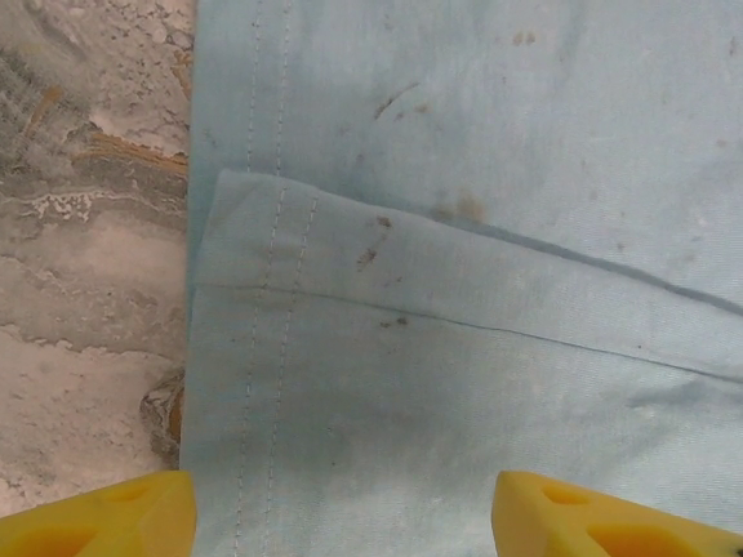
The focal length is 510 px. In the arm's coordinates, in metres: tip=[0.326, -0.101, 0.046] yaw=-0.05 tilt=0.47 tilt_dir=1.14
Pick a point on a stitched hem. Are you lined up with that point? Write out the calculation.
Stitched hem: at (253, 387)
Spot straight below the gripper: (321, 454)
Error right in the picture: about -0.016 m
Error up in the picture: about 0.016 m
Picture right, in the arm's axes = (cos(yaw), sin(yaw)) = (cos(-0.05), sin(-0.05)) = (0.999, -0.050)
Picture up, in the arm's axes = (-sin(yaw), cos(yaw)) = (0.050, 0.999)
Move = error right * picture right + error up * picture up = -0.016 * (0.999, -0.050) + 0.016 * (0.050, 0.999) = (-0.015, 0.017) m
New position = tip + move = (0.326, -0.101) + (-0.015, 0.017) = (0.311, -0.084) m
Distance to move = sqrt((-0.015)^2 + 0.017^2) = 0.023 m
Lined up (within 0.02 m)? 0.023 >= 0.02, so no
